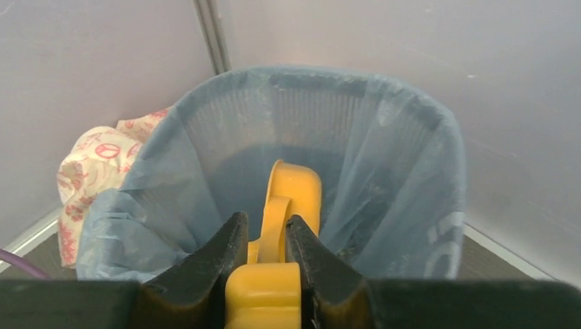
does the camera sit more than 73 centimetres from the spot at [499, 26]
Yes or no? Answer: no
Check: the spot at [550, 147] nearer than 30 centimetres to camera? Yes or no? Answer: no
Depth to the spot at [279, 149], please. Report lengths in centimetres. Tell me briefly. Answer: The camera is separated from the spot at [279, 149] by 38.5 centimetres.
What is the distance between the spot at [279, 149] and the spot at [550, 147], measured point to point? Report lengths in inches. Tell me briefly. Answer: Taking depth into account, the spot at [279, 149] and the spot at [550, 147] are 11.6 inches apart.
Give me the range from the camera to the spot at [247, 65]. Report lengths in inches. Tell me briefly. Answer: In this image, the depth of the spot at [247, 65] is roughly 30.0 inches.
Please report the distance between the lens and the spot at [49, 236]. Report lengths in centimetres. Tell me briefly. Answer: The distance between the lens and the spot at [49, 236] is 61.7 centimetres.
